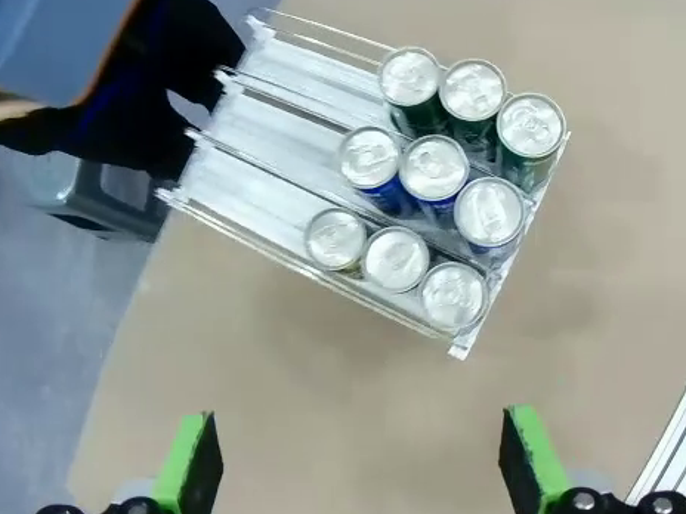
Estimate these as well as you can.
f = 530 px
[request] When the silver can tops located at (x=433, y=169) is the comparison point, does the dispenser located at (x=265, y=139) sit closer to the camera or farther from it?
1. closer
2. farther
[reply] 2
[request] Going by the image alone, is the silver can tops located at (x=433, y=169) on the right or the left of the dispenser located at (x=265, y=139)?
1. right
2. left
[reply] 1
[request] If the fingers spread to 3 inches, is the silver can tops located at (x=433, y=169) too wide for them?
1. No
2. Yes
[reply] 1
